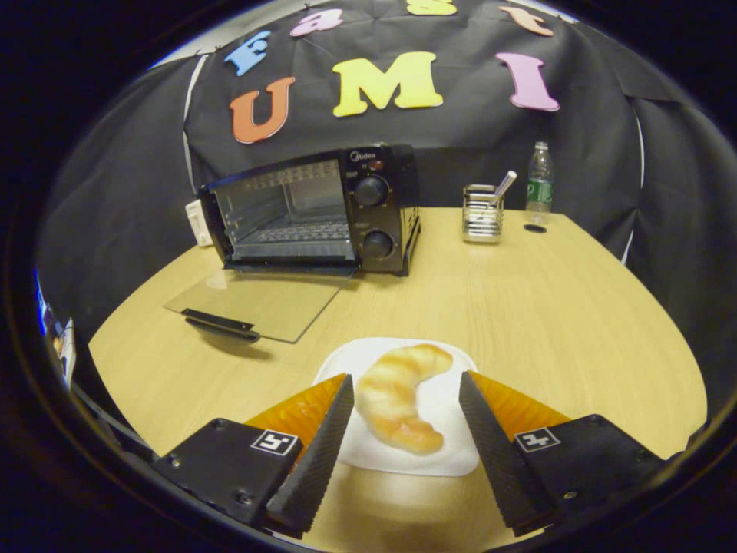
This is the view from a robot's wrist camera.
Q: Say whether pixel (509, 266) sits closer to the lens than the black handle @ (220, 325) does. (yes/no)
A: No.
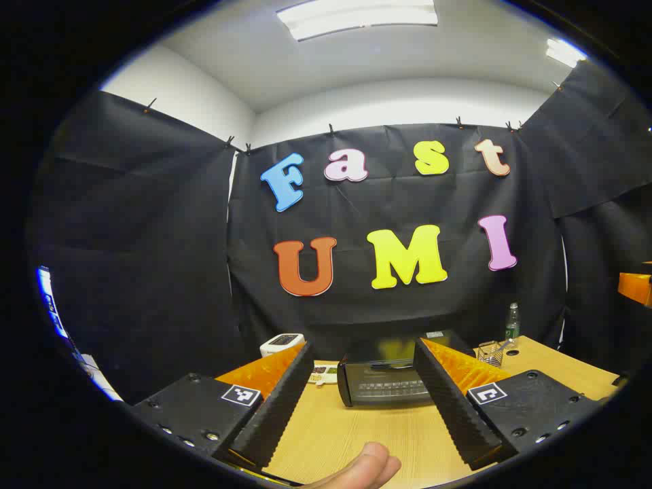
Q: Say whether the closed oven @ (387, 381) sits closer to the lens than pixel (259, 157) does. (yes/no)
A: Yes.
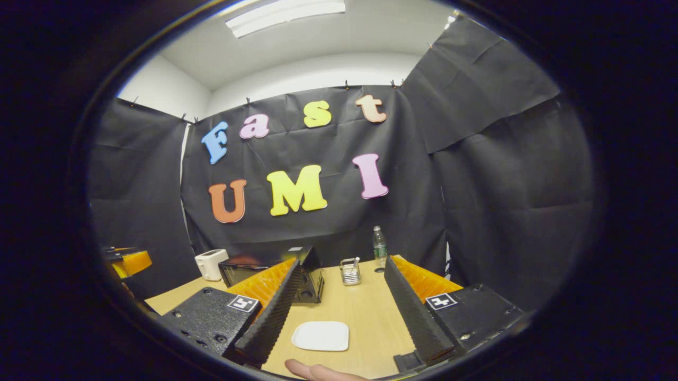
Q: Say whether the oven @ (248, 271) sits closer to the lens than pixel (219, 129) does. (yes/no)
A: Yes.
